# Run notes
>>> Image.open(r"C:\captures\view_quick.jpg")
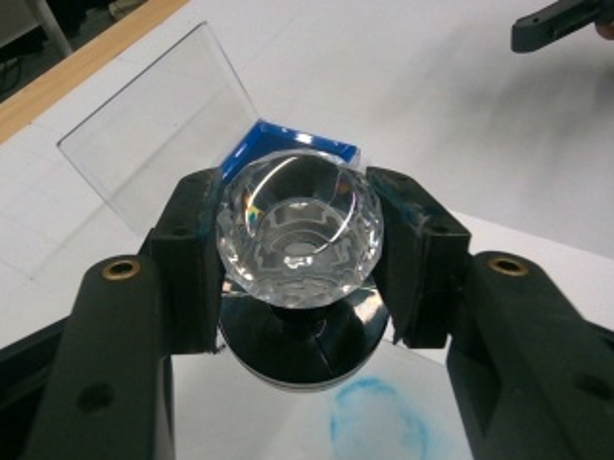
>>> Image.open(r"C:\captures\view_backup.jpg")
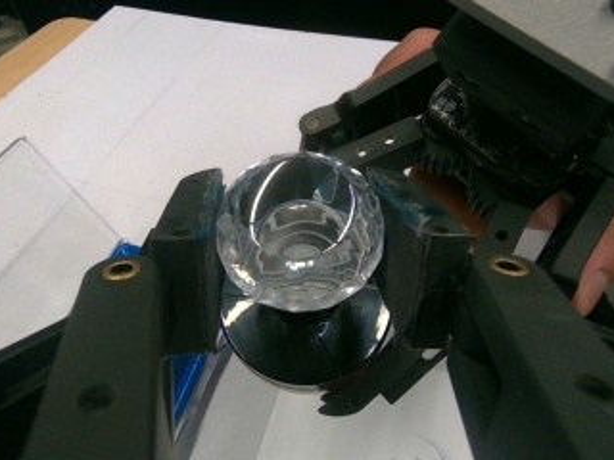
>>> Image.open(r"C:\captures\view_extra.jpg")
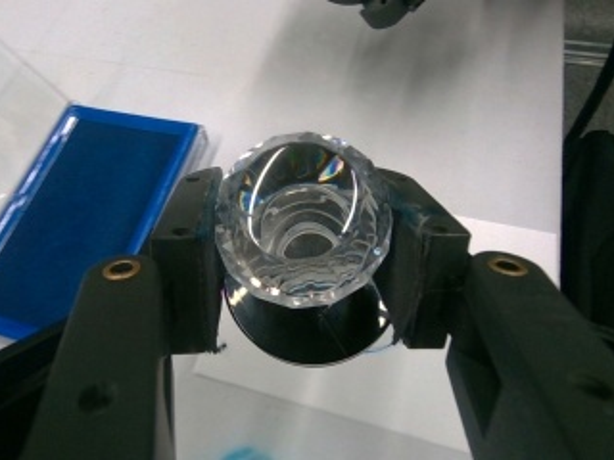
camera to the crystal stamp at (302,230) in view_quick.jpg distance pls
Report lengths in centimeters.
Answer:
9.8 centimeters
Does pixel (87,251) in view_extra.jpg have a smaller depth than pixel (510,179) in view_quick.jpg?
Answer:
yes
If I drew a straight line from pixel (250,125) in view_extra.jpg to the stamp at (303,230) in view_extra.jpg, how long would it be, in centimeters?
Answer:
15.5 centimeters
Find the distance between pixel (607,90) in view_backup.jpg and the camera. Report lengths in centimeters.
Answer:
8.3 centimeters
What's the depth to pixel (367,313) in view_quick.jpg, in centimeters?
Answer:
11.6 centimeters
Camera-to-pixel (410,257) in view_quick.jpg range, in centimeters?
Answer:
8.9 centimeters
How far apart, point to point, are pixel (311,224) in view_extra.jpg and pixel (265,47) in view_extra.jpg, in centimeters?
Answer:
20.7 centimeters
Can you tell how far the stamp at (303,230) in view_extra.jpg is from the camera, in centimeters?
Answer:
10.2 centimeters
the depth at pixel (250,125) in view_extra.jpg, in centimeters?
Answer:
24.1 centimeters
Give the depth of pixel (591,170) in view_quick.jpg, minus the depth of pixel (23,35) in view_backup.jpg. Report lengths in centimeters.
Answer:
-138.7 centimeters
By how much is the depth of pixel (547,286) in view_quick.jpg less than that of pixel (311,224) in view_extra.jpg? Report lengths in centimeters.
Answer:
2.8 centimeters
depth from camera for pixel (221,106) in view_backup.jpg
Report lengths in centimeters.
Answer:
37.4 centimeters
